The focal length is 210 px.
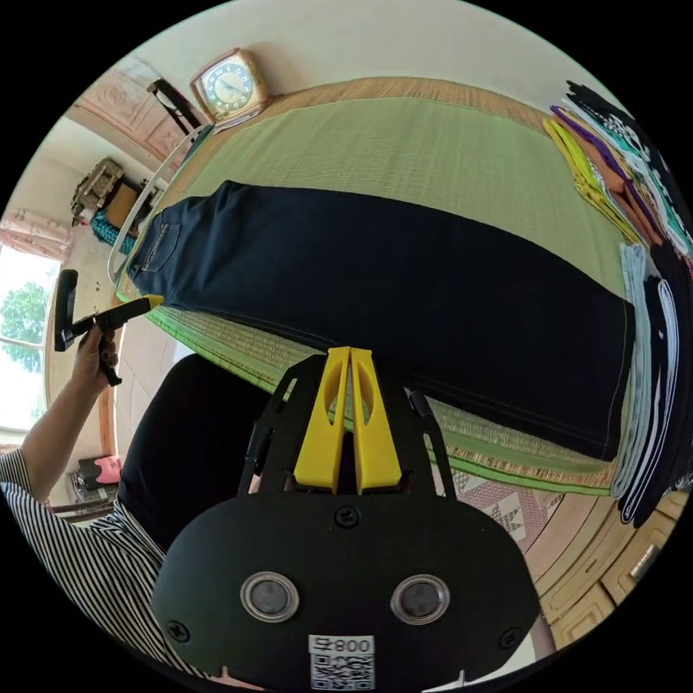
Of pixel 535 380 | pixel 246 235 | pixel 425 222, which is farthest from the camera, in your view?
pixel 246 235

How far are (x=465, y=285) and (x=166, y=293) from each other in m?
0.698

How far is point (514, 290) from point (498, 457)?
23.4 cm

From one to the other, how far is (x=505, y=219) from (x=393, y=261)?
0.233m

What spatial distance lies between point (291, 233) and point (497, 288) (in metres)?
0.354

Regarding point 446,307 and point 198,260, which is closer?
point 446,307

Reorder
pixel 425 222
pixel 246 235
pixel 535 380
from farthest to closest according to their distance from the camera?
1. pixel 246 235
2. pixel 425 222
3. pixel 535 380

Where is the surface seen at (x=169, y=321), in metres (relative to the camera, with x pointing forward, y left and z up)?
(0.441, 0.469, 0.072)

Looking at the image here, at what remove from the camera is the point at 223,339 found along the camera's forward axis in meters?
0.367

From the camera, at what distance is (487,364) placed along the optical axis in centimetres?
23.3

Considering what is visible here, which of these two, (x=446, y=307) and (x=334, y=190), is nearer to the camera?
(x=446, y=307)

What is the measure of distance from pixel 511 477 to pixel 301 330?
367 mm

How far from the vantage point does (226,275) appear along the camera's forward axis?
0.382 metres

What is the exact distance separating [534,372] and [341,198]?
427mm

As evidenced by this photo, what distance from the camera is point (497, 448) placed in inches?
8.30

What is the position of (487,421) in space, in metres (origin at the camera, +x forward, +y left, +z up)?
(0.223, -0.183, -0.095)

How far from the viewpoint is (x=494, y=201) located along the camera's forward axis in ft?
0.908

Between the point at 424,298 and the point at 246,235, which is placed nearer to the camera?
the point at 424,298

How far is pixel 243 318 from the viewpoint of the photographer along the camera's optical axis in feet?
1.131

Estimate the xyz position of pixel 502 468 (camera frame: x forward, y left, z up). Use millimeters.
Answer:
(203, -209, -160)

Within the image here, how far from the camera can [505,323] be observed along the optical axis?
0.236 meters

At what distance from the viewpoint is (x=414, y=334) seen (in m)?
0.266

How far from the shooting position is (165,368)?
1.330 m
